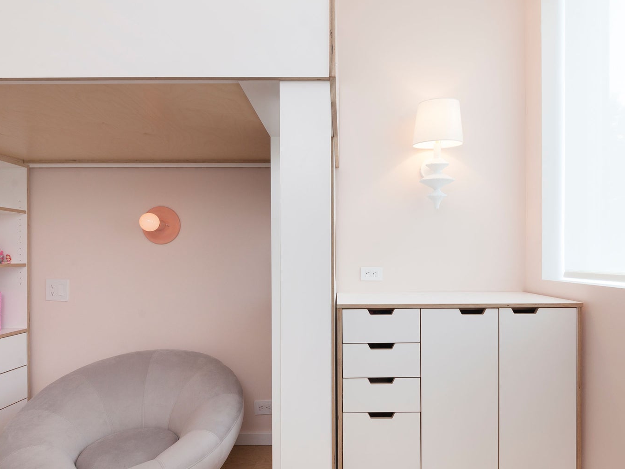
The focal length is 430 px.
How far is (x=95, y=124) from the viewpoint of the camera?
1611 mm

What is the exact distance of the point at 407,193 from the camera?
7.65ft

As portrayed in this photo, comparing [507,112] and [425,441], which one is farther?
[507,112]

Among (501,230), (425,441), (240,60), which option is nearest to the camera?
(240,60)

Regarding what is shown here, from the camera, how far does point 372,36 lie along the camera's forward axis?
2397 millimetres

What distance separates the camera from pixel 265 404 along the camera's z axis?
7.84ft

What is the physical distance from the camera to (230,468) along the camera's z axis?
6.79ft

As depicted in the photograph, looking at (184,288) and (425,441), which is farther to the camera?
(184,288)

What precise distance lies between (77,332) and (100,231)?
589mm

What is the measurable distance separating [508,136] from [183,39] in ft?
6.15

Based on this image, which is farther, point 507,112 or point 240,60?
point 507,112

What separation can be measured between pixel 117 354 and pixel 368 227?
5.19 ft

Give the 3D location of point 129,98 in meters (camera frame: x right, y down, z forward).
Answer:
(-0.51, -0.38, 1.28)

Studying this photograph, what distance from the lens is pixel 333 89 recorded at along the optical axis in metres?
1.12

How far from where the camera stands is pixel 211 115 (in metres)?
1.48

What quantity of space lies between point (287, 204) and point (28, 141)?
4.89ft

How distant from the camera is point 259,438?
2.35m

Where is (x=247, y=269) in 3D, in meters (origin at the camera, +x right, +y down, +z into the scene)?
(-0.36, 0.20, 2.45)

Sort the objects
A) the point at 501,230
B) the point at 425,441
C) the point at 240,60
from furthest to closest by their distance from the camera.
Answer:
the point at 501,230, the point at 425,441, the point at 240,60

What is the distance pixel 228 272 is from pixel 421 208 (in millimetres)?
1129

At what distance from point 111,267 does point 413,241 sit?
170cm

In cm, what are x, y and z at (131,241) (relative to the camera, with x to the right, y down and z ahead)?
(-102, 5, 250)

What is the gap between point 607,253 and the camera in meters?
1.75
